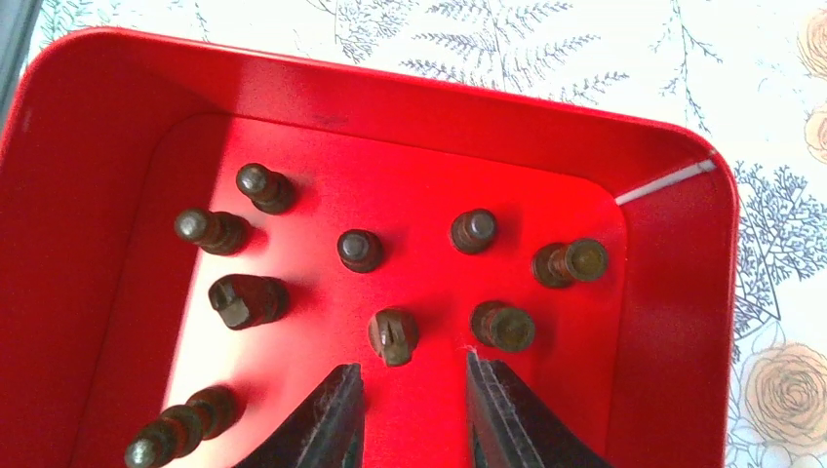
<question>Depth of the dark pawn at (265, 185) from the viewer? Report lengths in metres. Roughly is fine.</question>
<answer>Somewhere near 0.13 m.</answer>
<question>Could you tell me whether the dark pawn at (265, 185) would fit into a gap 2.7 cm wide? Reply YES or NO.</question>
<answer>YES</answer>
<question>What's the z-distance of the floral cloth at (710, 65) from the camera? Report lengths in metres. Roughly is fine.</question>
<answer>The floral cloth at (710, 65) sits about 0.17 m away.</answer>
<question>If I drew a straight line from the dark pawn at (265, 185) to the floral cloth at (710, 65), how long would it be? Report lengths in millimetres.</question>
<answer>roughly 182 mm</answer>
